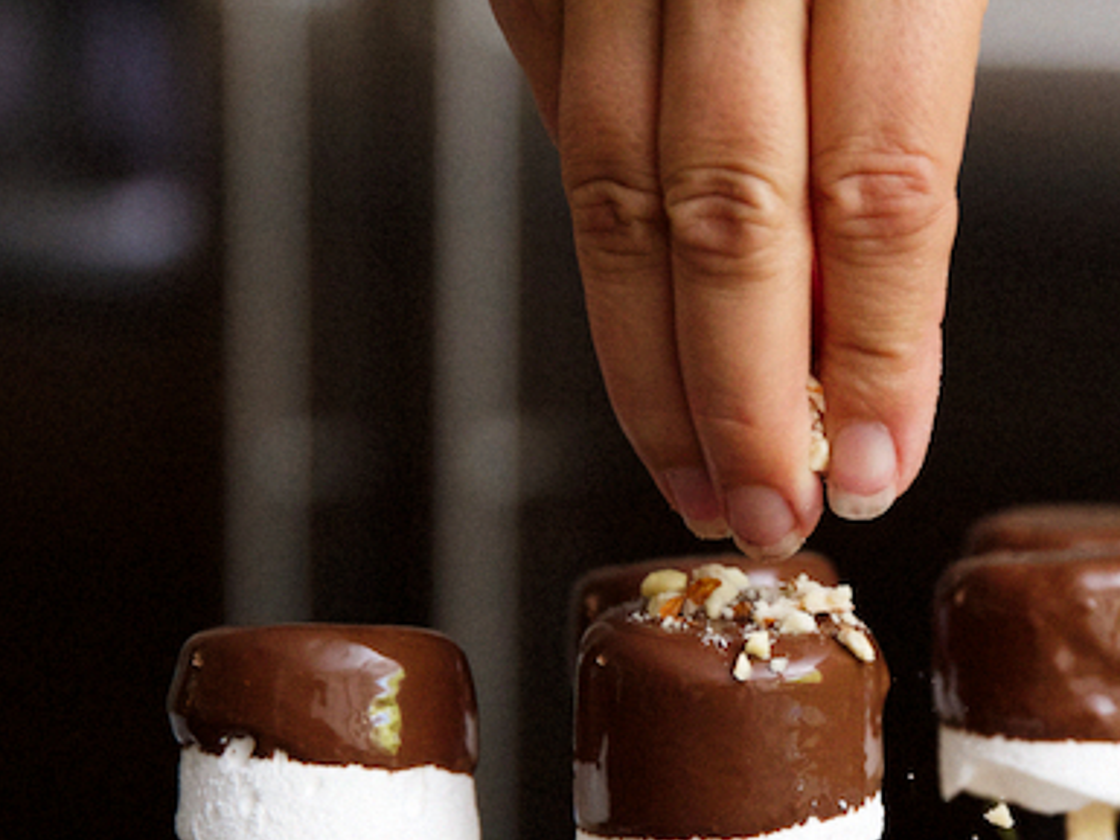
What's the span of the chocolate coating seen at 720,731 along its longest direction?
1: 1.4 in 2: 0.8 in
Answer: 1
